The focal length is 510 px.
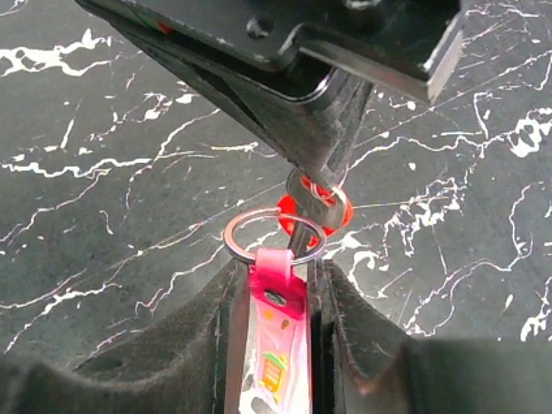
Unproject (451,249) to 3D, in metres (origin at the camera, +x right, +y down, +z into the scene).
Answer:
(0.107, 0.026, 0.308)

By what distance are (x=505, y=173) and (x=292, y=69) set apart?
31.2 centimetres

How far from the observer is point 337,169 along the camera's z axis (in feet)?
0.48

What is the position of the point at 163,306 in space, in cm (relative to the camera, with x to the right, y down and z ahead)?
(-5.3, 4.7, 24.6)

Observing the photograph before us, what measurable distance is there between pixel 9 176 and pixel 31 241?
0.04 meters

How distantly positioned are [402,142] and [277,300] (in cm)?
21.0

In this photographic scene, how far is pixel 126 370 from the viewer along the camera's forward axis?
6.8cm

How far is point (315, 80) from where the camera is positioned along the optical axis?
3.05 inches

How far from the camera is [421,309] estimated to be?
0.28 m

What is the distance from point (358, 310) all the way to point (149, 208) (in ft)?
0.61

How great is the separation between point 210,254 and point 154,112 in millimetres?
87

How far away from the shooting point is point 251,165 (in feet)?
0.95

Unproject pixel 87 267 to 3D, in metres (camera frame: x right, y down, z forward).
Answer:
(-0.087, 0.028, 0.244)

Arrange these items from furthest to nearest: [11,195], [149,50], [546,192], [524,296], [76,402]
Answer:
1. [546,192]
2. [524,296]
3. [11,195]
4. [149,50]
5. [76,402]

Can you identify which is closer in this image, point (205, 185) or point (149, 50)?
point (149, 50)

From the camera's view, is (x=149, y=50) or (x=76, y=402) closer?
(x=76, y=402)

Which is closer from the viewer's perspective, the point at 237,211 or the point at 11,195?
the point at 11,195

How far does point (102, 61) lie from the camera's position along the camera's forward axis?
0.29 m

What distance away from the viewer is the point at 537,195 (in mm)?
348

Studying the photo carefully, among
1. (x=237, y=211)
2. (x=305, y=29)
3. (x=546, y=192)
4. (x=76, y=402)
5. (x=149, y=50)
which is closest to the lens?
(x=76, y=402)

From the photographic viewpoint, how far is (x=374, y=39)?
0.06 m

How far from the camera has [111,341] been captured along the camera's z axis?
23.3 centimetres

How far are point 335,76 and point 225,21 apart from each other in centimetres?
1.8
